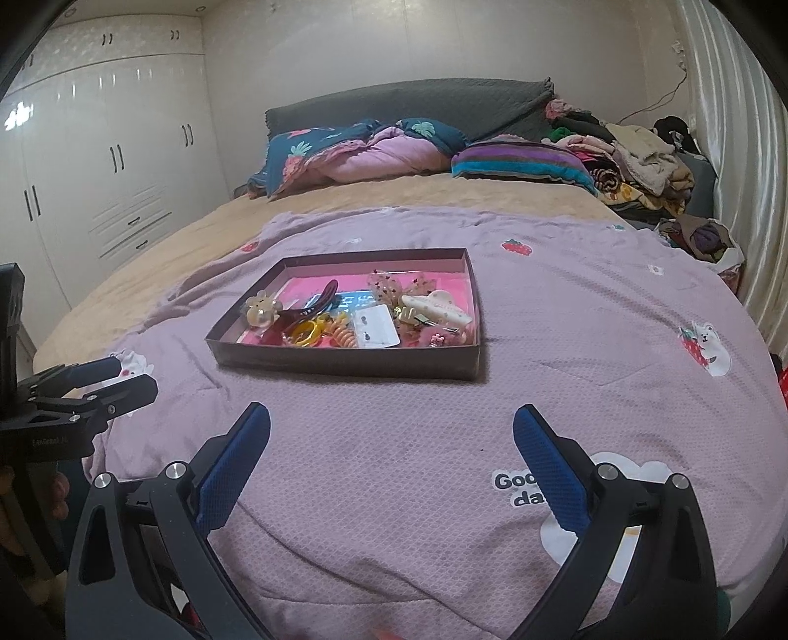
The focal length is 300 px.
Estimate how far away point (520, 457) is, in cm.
19.6
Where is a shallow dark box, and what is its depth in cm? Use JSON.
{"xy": [455, 363], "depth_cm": 26.4}
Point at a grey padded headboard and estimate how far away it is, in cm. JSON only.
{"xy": [485, 107], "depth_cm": 158.1}
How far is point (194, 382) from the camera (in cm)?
30.3
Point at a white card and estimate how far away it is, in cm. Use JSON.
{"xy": [373, 325], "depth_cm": 31.2}
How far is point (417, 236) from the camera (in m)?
0.577
